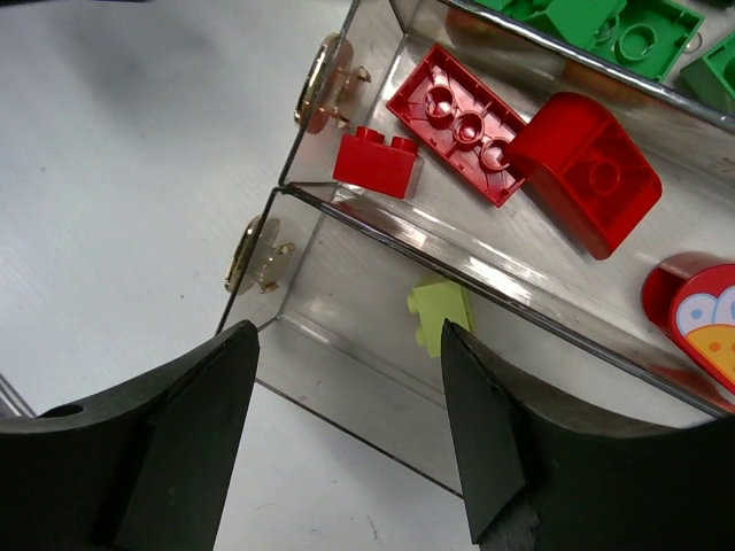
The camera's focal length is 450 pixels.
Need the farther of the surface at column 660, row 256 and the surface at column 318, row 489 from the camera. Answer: The surface at column 318, row 489
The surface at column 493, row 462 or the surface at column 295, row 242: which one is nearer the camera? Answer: The surface at column 493, row 462
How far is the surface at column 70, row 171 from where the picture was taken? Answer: 259 mm
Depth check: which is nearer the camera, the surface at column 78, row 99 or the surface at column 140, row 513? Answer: The surface at column 140, row 513
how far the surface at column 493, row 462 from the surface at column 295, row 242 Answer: 147 mm
